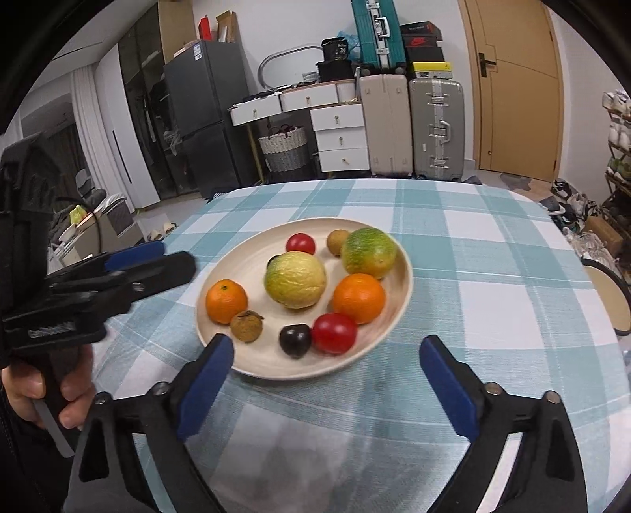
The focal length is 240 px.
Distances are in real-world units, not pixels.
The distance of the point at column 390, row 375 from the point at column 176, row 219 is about 2517 mm.
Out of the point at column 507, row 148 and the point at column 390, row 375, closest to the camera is the point at column 390, row 375.
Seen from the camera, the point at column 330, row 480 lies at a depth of 117 mm.
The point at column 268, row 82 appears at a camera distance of 1697 mm.
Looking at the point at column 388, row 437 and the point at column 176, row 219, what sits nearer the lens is the point at column 388, row 437.
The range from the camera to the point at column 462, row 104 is 1142 mm.
